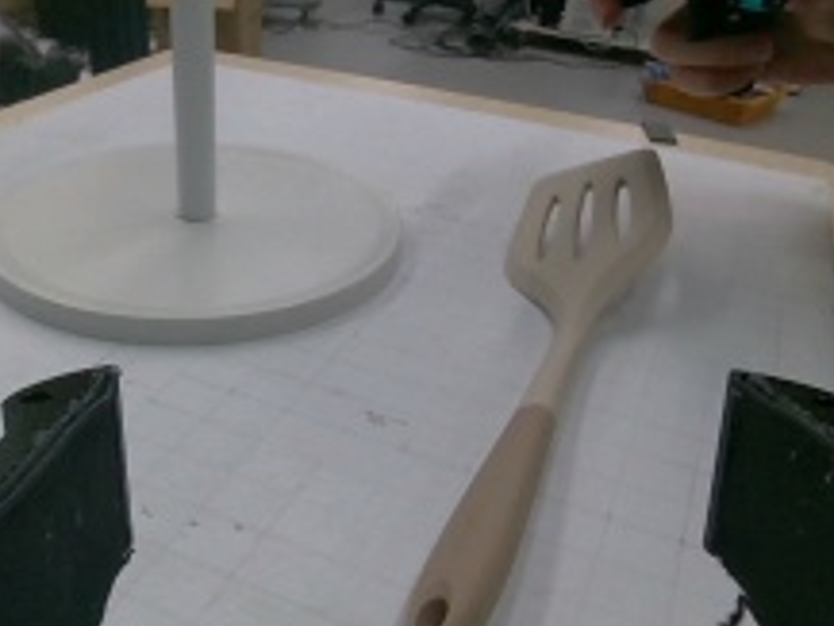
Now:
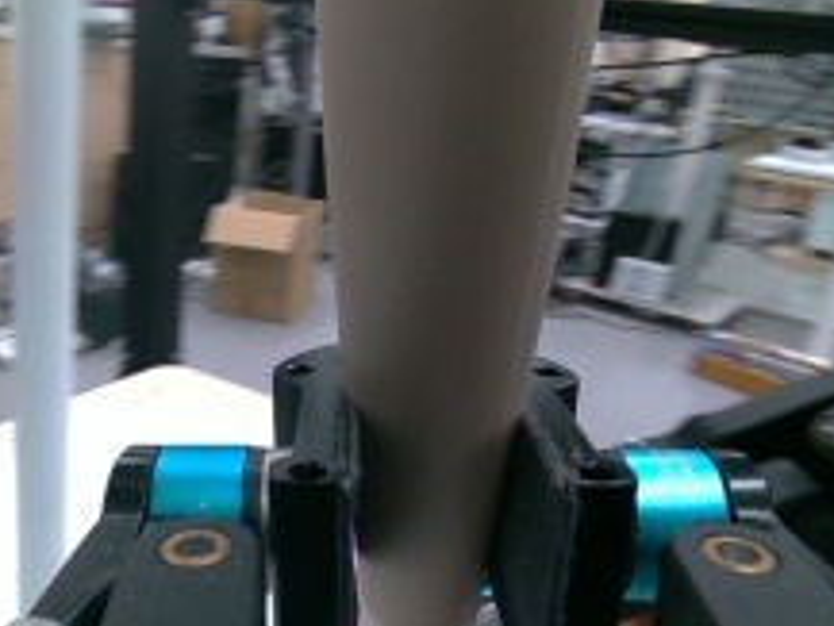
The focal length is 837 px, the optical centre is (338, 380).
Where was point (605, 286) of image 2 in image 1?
[554, 24]
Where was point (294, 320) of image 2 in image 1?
hidden
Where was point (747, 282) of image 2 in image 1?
hidden
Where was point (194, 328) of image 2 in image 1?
hidden
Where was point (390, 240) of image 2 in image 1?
moved
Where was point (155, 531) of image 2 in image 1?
on the gripper
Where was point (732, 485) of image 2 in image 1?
on the gripper
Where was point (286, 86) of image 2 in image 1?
out of view
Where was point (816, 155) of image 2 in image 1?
out of view
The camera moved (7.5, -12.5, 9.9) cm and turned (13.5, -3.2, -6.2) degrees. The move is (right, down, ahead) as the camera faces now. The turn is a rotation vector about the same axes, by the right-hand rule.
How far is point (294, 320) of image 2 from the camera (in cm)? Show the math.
In image 1: hidden, so can't triangulate
Depth by eye ~ 283.6 cm
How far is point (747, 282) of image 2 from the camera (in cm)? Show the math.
In image 1: hidden, so can't triangulate
Depth by eye ~ 354.3 cm
